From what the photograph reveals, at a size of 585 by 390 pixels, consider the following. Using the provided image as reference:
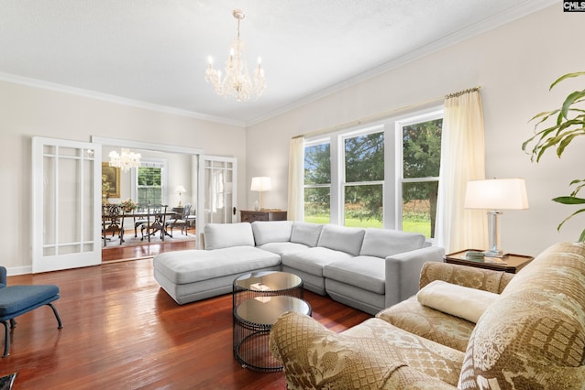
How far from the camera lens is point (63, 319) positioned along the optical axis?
259cm

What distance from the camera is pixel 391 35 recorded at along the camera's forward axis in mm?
2978

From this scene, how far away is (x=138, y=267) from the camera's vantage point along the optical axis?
4505mm

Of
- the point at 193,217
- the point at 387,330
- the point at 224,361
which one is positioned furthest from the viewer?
the point at 193,217

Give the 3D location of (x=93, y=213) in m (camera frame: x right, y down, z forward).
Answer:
(-3.42, 0.32, 4.60)

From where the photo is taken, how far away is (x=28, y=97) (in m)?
4.09

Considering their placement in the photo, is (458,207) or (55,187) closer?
(458,207)

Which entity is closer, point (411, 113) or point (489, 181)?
point (489, 181)

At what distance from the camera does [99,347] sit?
2.10m

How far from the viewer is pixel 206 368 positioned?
1.86 m

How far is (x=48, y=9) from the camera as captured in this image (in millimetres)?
2549

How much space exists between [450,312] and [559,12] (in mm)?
2827

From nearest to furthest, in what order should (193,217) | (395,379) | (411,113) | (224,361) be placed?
(395,379) → (224,361) → (411,113) → (193,217)

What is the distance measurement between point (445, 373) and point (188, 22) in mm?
3447

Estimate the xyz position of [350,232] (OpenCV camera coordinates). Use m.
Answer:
(0.79, 0.50, 3.61)

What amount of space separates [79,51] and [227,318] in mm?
3667

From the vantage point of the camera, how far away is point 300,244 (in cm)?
410

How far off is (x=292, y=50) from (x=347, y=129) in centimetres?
146

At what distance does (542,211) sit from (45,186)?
6.42 metres

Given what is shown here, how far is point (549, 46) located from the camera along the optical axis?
7.89 ft

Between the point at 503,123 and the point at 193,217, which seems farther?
the point at 193,217

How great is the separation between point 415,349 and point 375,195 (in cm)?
288

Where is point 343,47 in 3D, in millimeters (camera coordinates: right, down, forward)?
(613, -1786, 3218)
